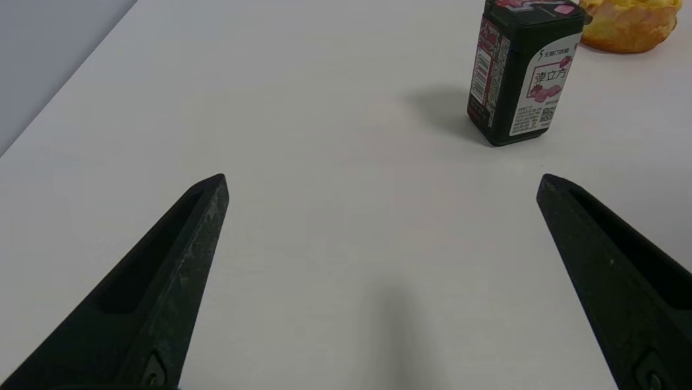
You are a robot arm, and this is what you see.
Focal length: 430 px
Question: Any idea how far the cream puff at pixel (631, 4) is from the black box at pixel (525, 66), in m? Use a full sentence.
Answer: The cream puff at pixel (631, 4) and the black box at pixel (525, 66) sit about 0.170m from each other.

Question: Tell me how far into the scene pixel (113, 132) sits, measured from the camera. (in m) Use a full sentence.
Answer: The image puts pixel (113, 132) at a depth of 0.306m.

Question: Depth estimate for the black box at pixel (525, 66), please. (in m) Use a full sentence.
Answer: In camera coordinates, the black box at pixel (525, 66) has a depth of 0.227m.

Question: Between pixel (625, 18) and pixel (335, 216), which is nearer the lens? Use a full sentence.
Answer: Comparing pixel (335, 216) with pixel (625, 18), the nearer to the camera is pixel (335, 216).

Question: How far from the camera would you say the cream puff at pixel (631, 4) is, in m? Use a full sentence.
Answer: Relative to the camera, the cream puff at pixel (631, 4) sits at a depth of 0.319m.

